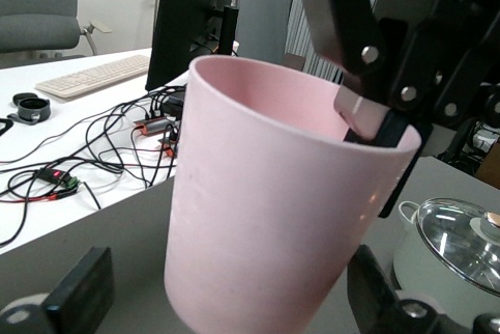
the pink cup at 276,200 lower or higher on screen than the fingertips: higher
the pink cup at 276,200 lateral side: right
